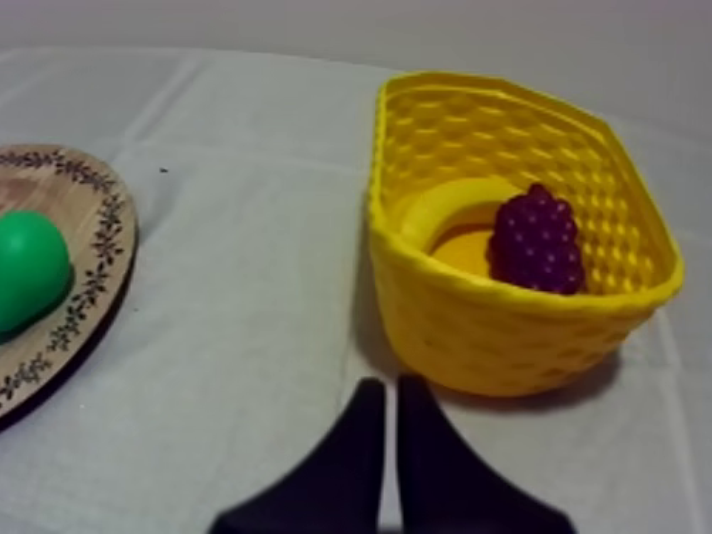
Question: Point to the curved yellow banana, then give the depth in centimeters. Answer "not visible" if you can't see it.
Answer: (454, 213), 38.8 cm

